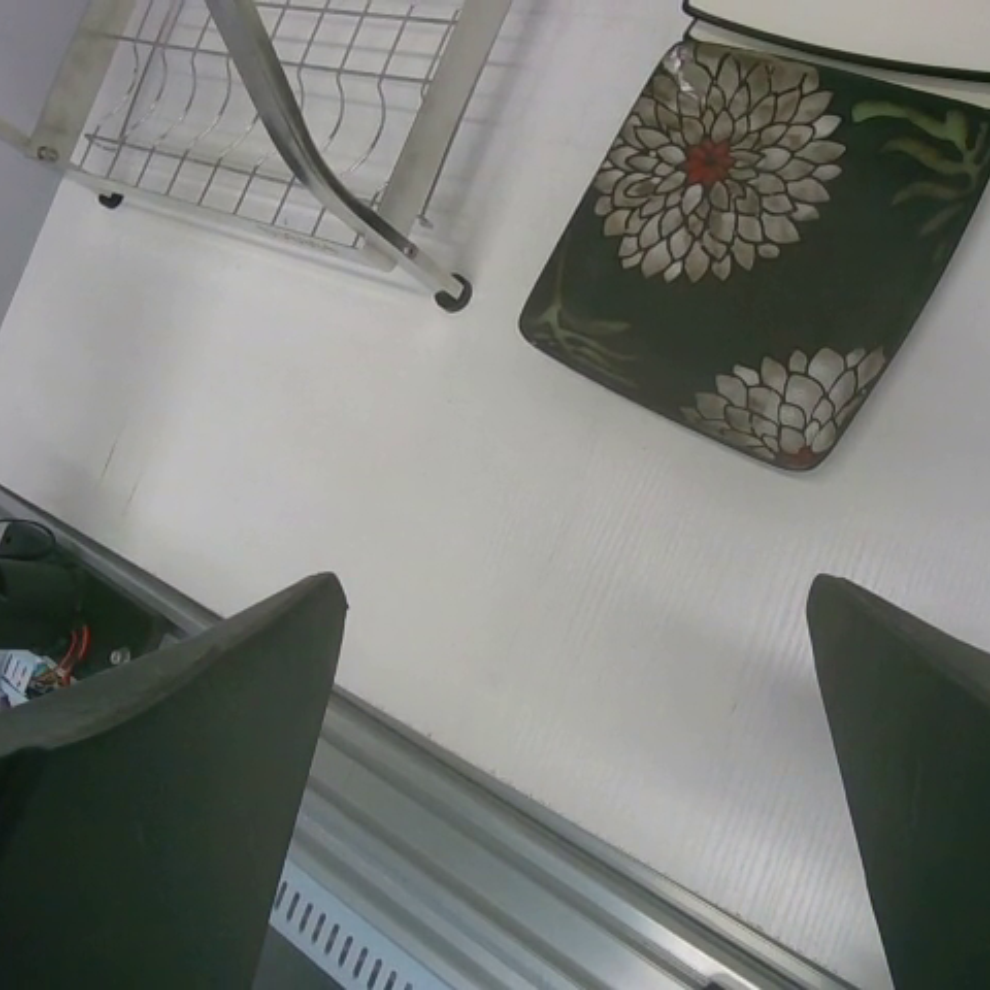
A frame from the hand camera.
How far is the black chrysanthemum plate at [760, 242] from where the fingertips are?
Answer:
32.4 centimeters
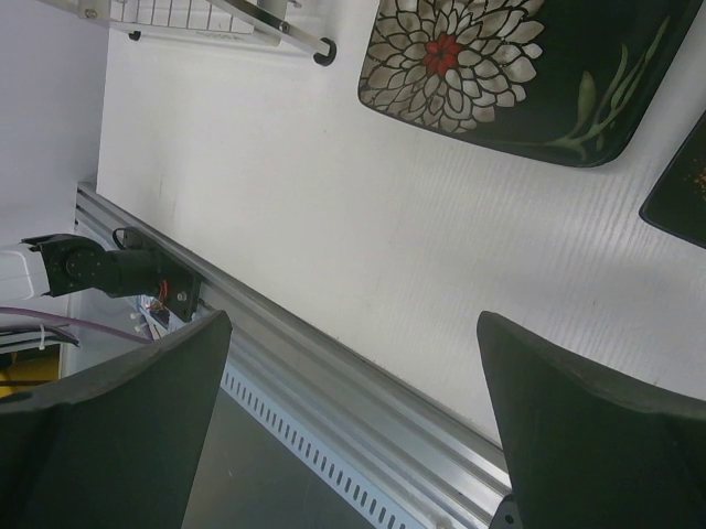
How far is the dark square plate at [553, 82] from where the fingertips are?
Answer:
21.4 centimeters
